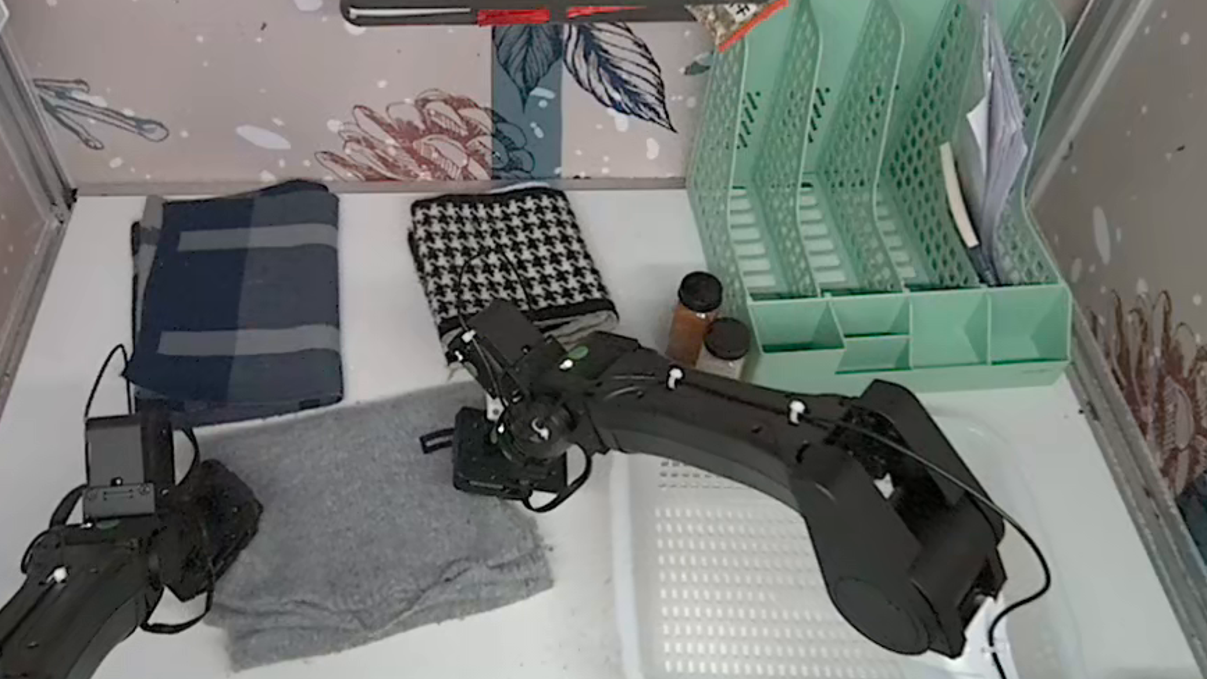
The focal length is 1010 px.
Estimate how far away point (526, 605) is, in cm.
90.0
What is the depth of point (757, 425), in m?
0.60
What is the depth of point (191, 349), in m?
1.06
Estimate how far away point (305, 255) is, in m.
1.15
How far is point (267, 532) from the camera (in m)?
0.91
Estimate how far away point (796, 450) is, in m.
0.57
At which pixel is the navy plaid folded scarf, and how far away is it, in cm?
(245, 281), 111.8 cm
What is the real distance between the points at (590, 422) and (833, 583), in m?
0.20
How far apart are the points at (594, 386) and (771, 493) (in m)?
0.14
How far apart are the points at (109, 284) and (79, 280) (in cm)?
4.8
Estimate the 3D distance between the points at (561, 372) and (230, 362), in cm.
45.9
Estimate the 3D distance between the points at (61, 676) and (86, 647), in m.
0.04
